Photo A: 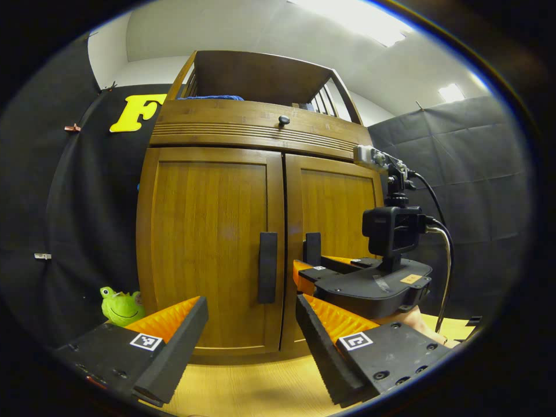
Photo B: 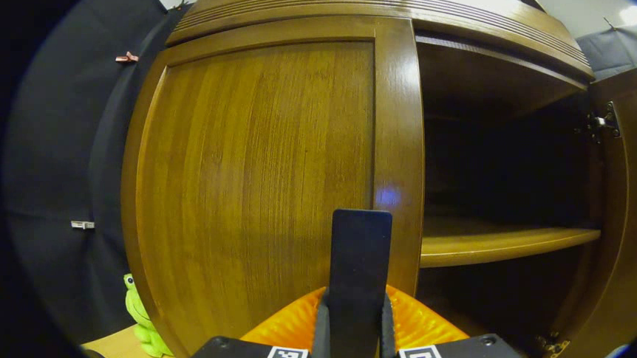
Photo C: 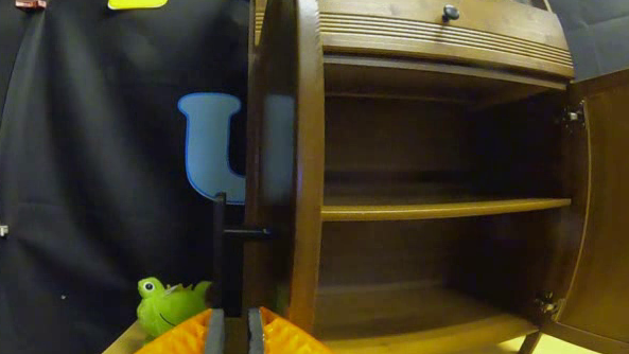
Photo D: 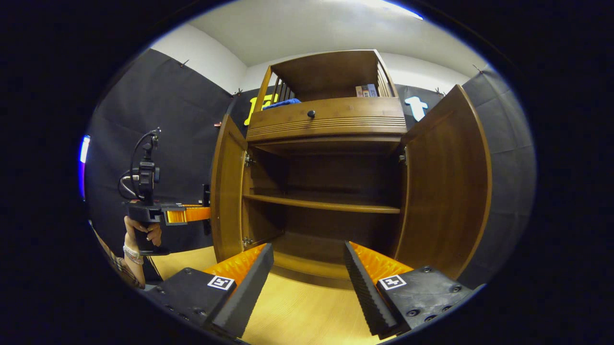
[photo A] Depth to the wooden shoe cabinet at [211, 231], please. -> 12.4in
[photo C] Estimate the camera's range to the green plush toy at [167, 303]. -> 18.5in
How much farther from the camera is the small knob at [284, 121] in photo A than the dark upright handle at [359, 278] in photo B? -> 10.1in
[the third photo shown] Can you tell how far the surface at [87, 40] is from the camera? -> 27.3in
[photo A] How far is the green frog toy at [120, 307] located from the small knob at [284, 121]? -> 25.8in
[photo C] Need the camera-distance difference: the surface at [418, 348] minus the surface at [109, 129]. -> -7.1in
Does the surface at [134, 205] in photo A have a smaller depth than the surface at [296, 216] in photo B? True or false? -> False
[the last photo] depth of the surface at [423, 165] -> 9.6in
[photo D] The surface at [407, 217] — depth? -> 11.9in
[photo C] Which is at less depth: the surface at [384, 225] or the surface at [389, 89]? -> The surface at [389, 89]
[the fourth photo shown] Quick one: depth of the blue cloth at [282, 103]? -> 21.8in
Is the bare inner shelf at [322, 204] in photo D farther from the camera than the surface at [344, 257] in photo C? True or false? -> False
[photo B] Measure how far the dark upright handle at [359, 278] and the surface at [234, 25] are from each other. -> 11.1in
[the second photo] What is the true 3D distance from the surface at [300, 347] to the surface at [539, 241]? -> 9.7in
